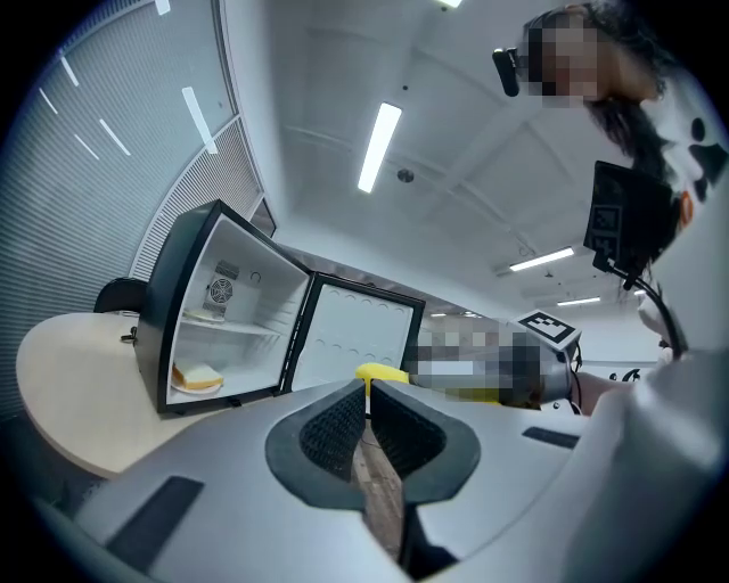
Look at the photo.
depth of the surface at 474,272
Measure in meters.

Approx. 3.801 meters.

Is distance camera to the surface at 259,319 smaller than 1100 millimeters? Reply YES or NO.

YES.

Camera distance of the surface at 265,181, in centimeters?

Approx. 184.1 centimeters.

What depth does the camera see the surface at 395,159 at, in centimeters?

Approx. 245.4 centimeters.

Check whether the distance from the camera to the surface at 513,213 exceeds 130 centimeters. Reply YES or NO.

YES.

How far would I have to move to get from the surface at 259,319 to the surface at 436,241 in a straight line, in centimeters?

Approx. 380.6 centimeters.

